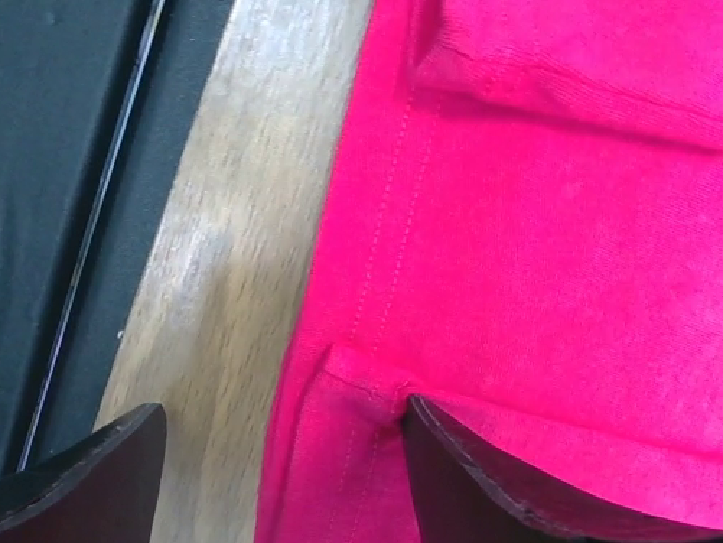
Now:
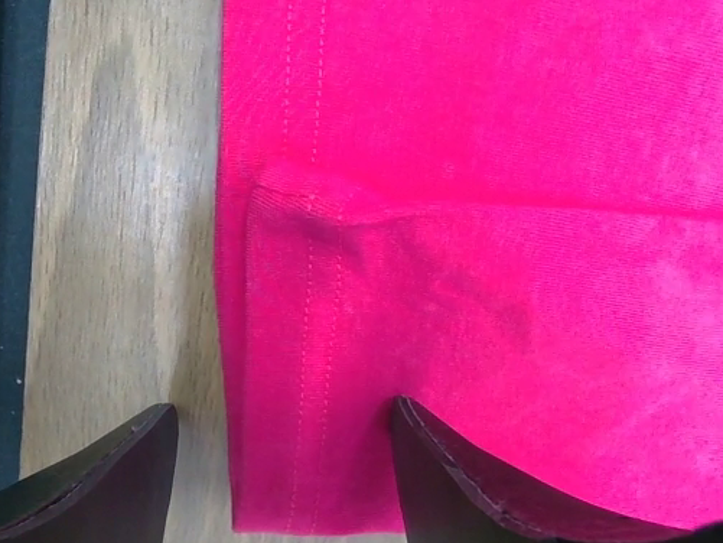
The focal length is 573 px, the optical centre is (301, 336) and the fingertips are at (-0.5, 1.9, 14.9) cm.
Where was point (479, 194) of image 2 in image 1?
[512, 403]
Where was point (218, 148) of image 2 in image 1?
[292, 333]
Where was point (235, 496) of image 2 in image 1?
out of view
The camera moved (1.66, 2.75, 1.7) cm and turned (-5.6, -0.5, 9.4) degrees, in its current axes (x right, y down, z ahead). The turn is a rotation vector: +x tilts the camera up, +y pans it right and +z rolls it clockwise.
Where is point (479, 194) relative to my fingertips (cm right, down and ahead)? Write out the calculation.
Match in image 1: (512, 403)
Lens distortion: small
Without the rotation = (512, 403) rotated by (5.6, 0.5, -9.4) degrees = (520, 311)
Shift in y = 311 - 194 = 117 px
Pixels from centre = 311 - 336 = -25 px
Depth = (focal length · move down - pixels from centre · move ahead) / shift = (573 · 2.75 - (-25) · 1.7) / 117 = (1575.75 - (-42.5)) / 117 = 1618.25 / 117 = 13.8 cm
Right of the camera = (x - centre x) · depth / focal length = (479 - 301) · 13.8 / 573 = 4.3 cm
Down from the camera = (y - centre y) · depth / focal length = (194 - 336) · 13.8 / 573 = -3.4 cm
Offset = (right, down, depth) - fingertips = (4.3, -3.4, 13.8) - (-0.5, 1.9, 14.9) = (4.8, -5.3, -1.1) cm
Would closing now pinch that exact spot? no
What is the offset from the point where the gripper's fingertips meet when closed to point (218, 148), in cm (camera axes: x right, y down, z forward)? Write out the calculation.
Match in image 1: (292, 333)
Lens distortion: small
Without the rotation = (292, 333) rotated by (5.6, 0.5, -9.4) degrees = (292, 278)
Shift in y = 278 - 148 = 130 px
Pixels from centre = 278 - 336 = -58 px
Depth = (focal length · move down - pixels from centre · move ahead) / shift = (573 · 2.75 - (-58) · 1.7) / 130 = (1575.75 - (-98.6)) / 130 = 1674.35 / 130 = 12.9 cm
Right of the camera = (x - centre x) · depth / focal length = (218 - 301) · 12.9 / 573 = -1.9 cm
Down from the camera = (y - centre y) · depth / focal length = (148 - 336) · 12.9 / 573 = -4.2 cm
Offset = (right, down, depth) - fingertips = (-1.9, -4.2, 12.9) - (-0.5, 1.9, 14.9) = (-1.4, -6.1, -2.0) cm
Would closing now pinch that exact spot? no
